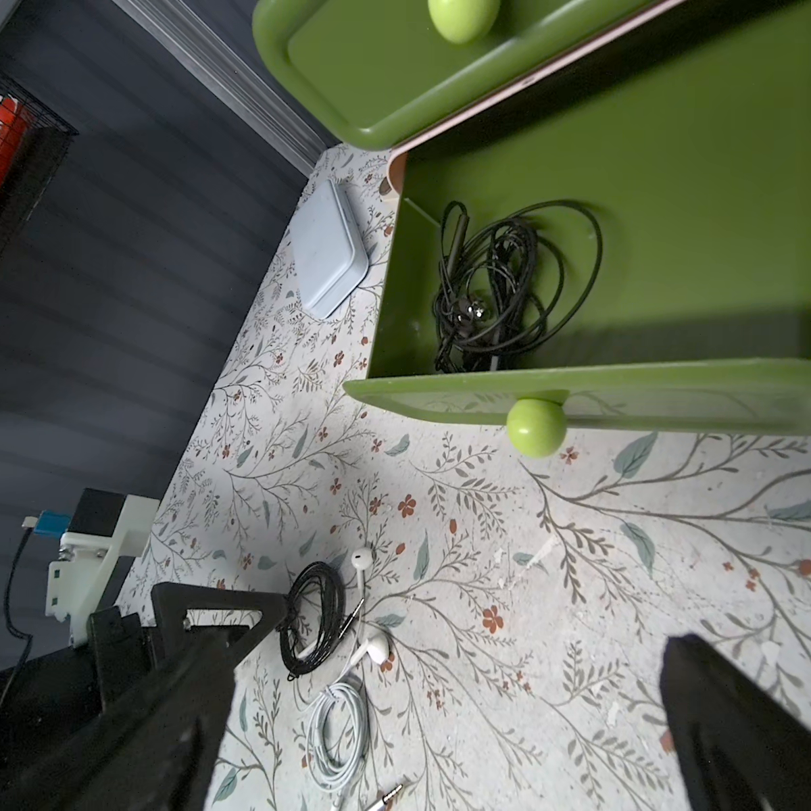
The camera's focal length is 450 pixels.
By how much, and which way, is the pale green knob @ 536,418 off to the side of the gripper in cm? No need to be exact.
Maybe 3 centimeters to the right.
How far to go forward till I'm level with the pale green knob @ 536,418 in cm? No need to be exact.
I'd say 9 centimeters.
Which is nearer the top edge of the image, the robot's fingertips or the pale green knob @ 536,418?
The pale green knob @ 536,418 is closer to the top edge than the robot's fingertips.
